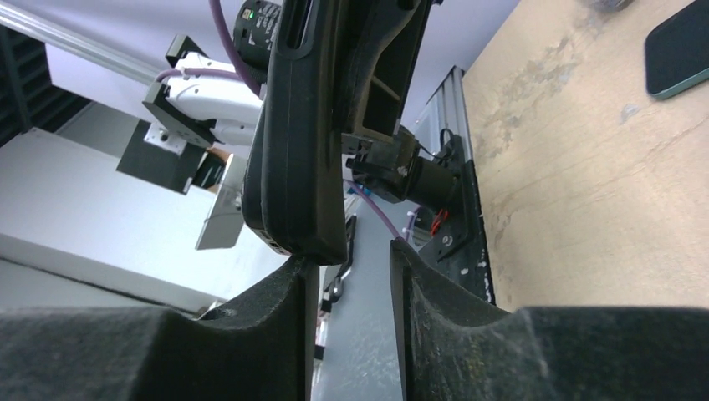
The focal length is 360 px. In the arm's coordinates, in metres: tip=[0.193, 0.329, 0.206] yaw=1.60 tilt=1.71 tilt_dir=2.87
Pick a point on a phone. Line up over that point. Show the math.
Phone: at (678, 41)
Where the gripper would land: (692, 365)
Error right in the picture ≈ 0.148 m (as if seen from straight overhead; perspective puts the point's pixel left of the landing spot)
Error up in the picture ≈ 0.169 m
Picture right, in the arm's axes = (cos(yaw), sin(yaw)) = (cos(1.60), sin(1.60)) = (-0.029, 1.000)
Picture up, in the arm's axes = (-sin(yaw), cos(yaw)) = (-1.000, -0.029)
Move = error right · picture right + error up · picture up = 0.148 · (-0.029, 1.000) + 0.169 · (-1.000, -0.029) = (-0.173, 0.143) m
New position = tip + move = (0.193, 0.329) + (-0.173, 0.143) = (0.020, 0.472) m
Distance to move = √((-0.173)² + 0.143²) = 0.224 m
Already lined up (within 0.02 m)? 0.224 ≥ 0.02, so no
